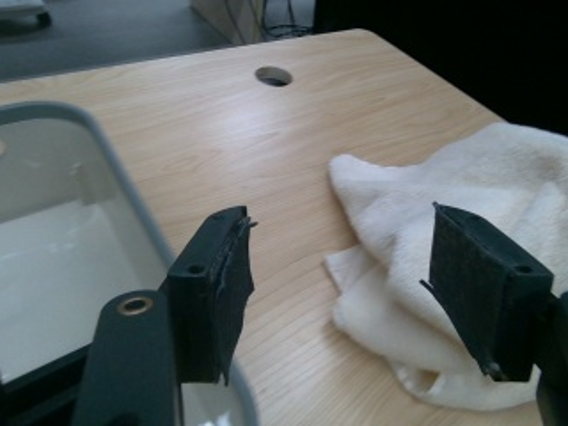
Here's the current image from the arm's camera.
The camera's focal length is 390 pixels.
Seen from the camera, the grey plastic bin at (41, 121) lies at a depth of 26.4 cm.
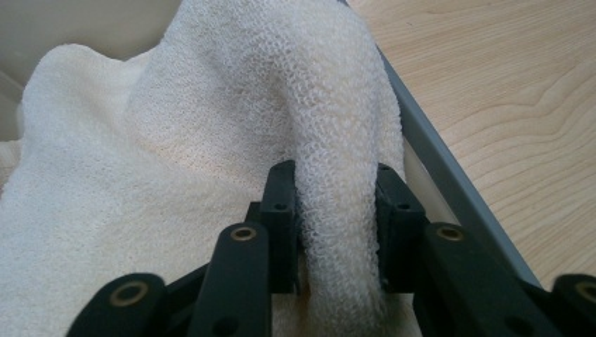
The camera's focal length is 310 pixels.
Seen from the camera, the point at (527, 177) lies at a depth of 20.1 cm.
